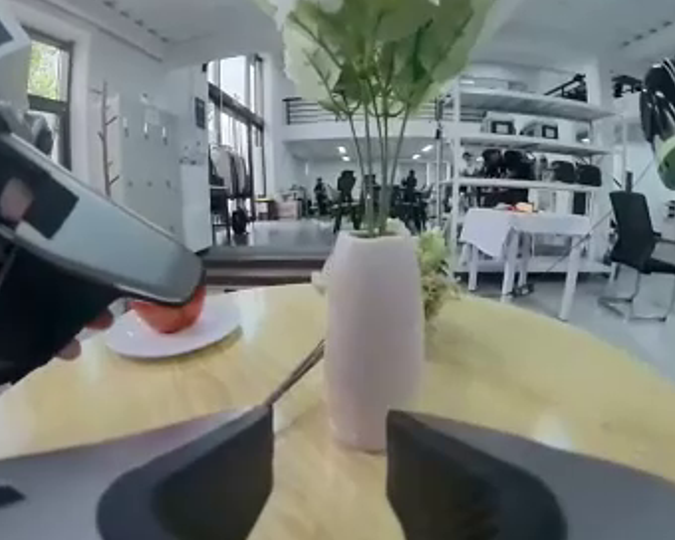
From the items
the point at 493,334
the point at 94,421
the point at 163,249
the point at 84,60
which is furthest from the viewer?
the point at 84,60

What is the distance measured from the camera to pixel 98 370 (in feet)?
0.758

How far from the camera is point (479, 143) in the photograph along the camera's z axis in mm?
2692

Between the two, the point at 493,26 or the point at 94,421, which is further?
the point at 493,26

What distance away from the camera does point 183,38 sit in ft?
8.931

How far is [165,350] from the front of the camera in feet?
0.854

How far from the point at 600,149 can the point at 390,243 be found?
12.019 ft

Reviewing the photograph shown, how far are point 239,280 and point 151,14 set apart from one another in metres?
2.904

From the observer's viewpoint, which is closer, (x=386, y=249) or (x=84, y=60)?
(x=386, y=249)

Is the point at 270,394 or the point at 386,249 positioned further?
the point at 270,394

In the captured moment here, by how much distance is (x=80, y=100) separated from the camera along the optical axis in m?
1.960

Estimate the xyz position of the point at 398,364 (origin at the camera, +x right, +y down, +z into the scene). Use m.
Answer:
(0.031, 0.048, 0.148)

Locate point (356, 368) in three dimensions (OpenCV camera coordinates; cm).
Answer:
(0.9, 4.9, 14.6)

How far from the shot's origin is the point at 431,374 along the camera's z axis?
0.249 meters

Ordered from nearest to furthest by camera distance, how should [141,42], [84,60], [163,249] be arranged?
[163,249] < [84,60] < [141,42]

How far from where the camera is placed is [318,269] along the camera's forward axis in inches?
116.56

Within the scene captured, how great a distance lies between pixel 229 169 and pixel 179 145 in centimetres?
147.2

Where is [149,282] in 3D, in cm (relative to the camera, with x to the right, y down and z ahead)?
(-8.0, 0.6, 11.5)

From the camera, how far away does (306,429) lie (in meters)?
0.189

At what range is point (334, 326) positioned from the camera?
15.1 centimetres

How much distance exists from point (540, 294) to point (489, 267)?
528mm

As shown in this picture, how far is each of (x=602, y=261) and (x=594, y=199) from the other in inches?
30.13

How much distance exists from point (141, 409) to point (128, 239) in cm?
16.0
